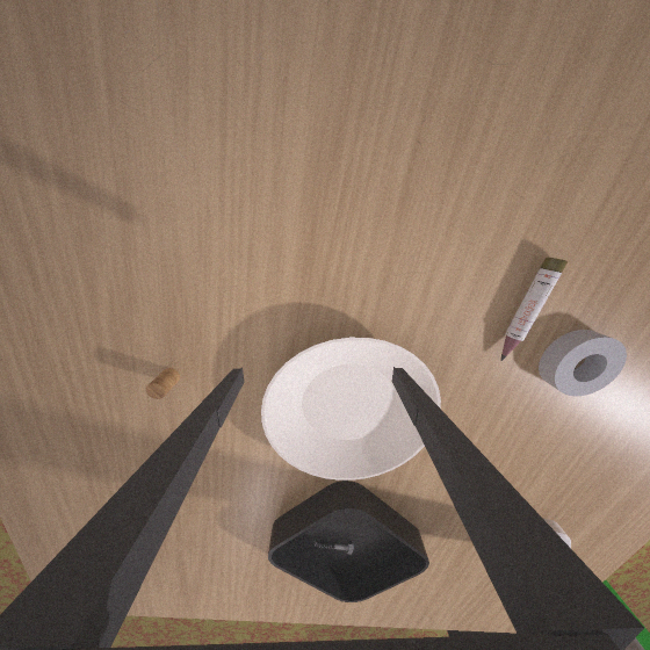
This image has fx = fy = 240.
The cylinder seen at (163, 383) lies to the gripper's left.
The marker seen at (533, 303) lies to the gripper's right.
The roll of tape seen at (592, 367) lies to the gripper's right.
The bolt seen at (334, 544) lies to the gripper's right.
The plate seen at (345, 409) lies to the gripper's right.
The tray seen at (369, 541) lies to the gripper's right.
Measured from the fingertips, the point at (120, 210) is 0.206 m away.
